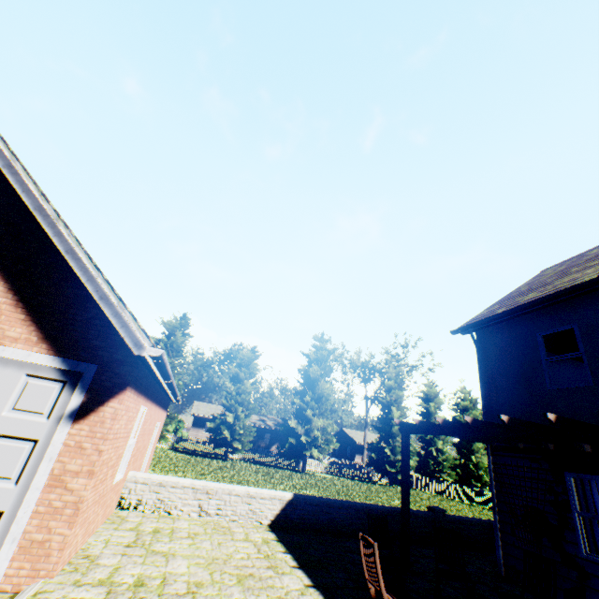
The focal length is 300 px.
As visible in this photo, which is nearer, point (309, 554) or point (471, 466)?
point (309, 554)

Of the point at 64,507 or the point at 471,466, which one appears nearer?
the point at 64,507

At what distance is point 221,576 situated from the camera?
5.04 m

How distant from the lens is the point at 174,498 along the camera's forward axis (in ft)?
26.4

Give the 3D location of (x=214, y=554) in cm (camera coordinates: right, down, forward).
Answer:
(-166, 500, 587)

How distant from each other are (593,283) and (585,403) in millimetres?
2902

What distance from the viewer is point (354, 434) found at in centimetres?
5638

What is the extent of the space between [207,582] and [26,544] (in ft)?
8.66

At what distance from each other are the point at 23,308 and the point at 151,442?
8.67 meters

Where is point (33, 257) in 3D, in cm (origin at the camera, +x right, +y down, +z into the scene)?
(-493, -77, 554)

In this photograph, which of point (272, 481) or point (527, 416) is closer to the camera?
point (527, 416)

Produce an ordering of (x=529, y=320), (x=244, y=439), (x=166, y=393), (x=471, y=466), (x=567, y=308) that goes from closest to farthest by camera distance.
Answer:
1. (x=567, y=308)
2. (x=529, y=320)
3. (x=166, y=393)
4. (x=244, y=439)
5. (x=471, y=466)

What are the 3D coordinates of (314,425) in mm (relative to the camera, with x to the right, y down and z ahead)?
(1431, 12419, 29547)

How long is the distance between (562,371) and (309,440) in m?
20.9

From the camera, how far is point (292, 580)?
5324 mm

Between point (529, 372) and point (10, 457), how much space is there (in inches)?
457

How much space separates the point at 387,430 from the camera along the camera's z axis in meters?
31.9

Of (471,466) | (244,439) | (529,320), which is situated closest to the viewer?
(529,320)

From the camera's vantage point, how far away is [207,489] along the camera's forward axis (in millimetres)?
8359

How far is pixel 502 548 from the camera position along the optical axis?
7.94 meters

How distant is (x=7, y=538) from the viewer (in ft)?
13.6

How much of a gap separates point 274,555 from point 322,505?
2968mm

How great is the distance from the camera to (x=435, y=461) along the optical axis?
33.9 meters
